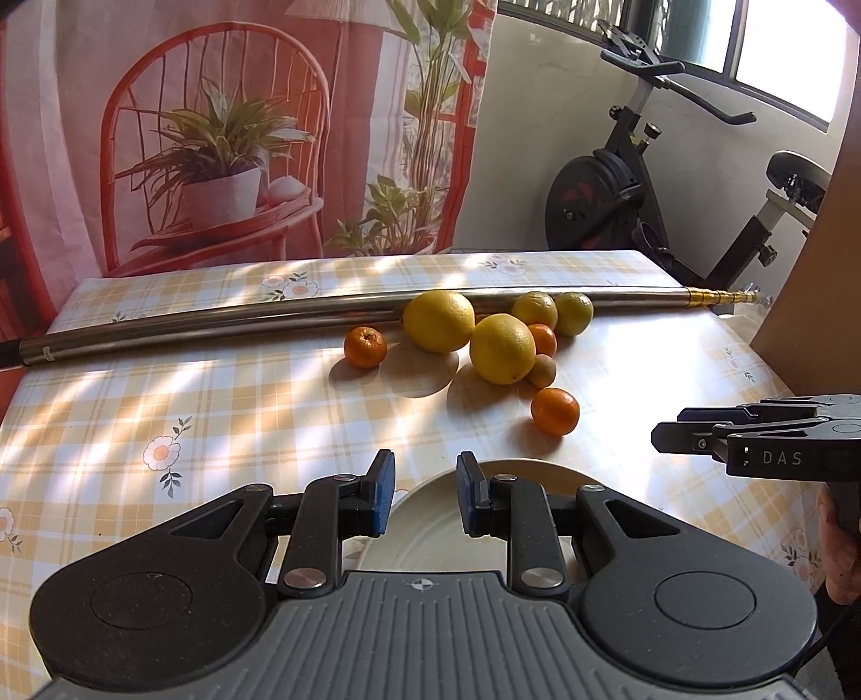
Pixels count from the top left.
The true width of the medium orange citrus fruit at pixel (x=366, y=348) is three centimetres.
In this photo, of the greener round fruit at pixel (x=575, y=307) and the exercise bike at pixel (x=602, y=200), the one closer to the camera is the greener round fruit.
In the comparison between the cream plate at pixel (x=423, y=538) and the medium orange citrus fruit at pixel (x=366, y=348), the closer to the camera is the cream plate.
